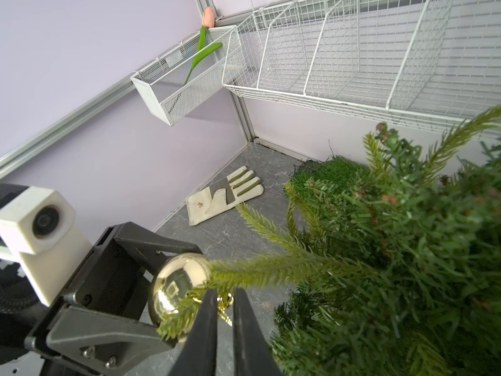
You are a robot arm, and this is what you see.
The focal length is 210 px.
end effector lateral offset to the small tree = 0.10 m right
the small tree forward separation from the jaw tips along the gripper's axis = 0.03 m
